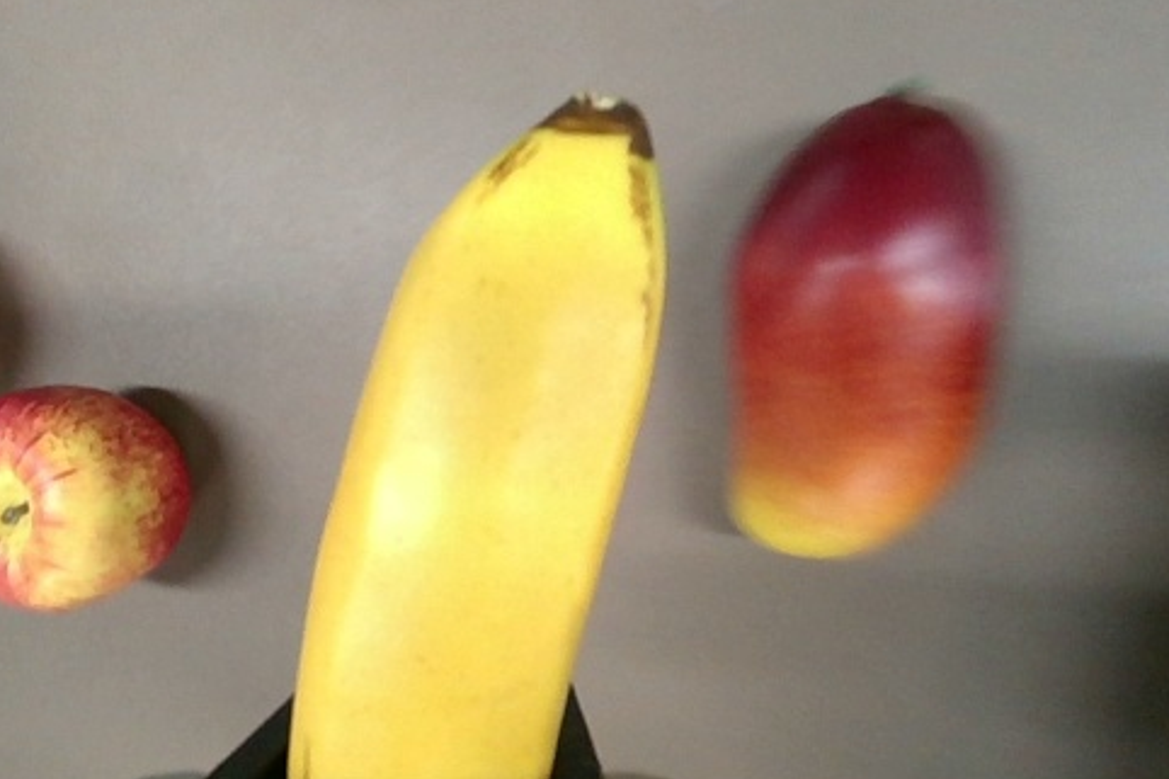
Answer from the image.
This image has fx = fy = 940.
Sliding the mango-like fruit seen at [869, 357] straight sideways in the image until it meets the apple, which direction would it travel: right or left?
left
When handing tools across in bottom-to-top image order, which of the mango-like fruit seen at [869, 357] or the banana passes over last?
the mango-like fruit
Splitting the image down the middle, would the left piece hold less or more of the apple than the right piece?
more
Poking the mango-like fruit seen at [869, 357] so it drifts toward the banana: left or right side, as the camera sees it?
right
If the lens is focused on the banana, should I tell the photographer to turn the focus farther or nearer to sharpen the apple?
farther
Suppose the banana and the apple were shifted, keeping their distances from the camera, so it looked straight through both. Which would be in front, the banana or the apple?
the banana
